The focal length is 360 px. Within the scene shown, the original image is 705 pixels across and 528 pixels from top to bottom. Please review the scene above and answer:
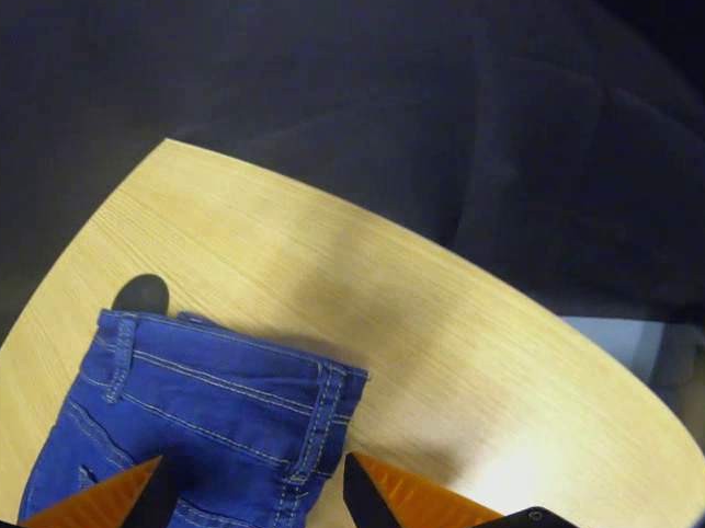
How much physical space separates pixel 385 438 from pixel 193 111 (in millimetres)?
329

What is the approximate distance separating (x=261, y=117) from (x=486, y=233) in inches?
17.12

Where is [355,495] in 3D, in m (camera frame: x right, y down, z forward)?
(0.009, 0.104, 0.114)

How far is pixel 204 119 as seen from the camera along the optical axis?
294 mm

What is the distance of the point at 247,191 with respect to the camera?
237 millimetres

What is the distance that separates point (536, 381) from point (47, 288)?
0.37 m

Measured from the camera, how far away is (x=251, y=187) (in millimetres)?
238

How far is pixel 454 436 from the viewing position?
14.4 centimetres

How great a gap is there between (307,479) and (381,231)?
6.02 inches

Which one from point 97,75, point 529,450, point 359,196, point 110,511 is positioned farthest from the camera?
point 359,196

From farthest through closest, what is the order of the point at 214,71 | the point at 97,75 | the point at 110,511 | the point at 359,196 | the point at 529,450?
the point at 359,196, the point at 214,71, the point at 97,75, the point at 529,450, the point at 110,511

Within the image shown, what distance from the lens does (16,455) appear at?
148mm

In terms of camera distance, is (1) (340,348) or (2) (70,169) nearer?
(1) (340,348)

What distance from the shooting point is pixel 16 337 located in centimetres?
20.5

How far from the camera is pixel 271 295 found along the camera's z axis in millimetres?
193

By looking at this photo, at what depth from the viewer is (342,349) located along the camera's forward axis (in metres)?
0.17

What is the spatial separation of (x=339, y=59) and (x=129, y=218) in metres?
0.28

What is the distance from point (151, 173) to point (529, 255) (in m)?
0.63

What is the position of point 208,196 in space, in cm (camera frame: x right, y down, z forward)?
(-10.2, -5.9, 24.1)

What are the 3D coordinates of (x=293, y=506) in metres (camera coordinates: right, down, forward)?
(-0.018, 0.120, 0.120)

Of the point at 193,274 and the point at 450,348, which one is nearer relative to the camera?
the point at 450,348

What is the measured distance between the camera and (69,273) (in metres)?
0.23

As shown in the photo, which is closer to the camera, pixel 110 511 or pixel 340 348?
pixel 110 511
